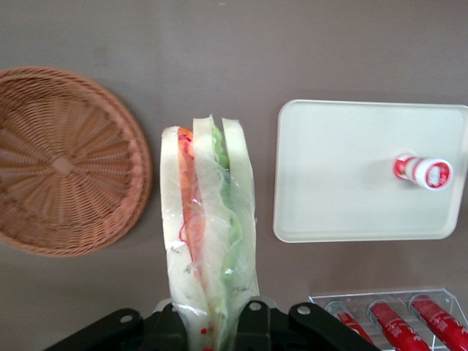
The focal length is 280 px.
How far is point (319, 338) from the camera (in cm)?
9.3
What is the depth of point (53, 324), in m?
0.543
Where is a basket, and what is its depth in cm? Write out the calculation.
Position in the image: (75, 161)
Edge pixels: (76, 74), (76, 255)
Apparent size = 255 - 74 = 181 px
Actual size ≈ 28.2 cm
Depth = focal length * actual size / apparent size = 280 * 28.2 / 181 = 43.6 cm
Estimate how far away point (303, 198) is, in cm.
53.4
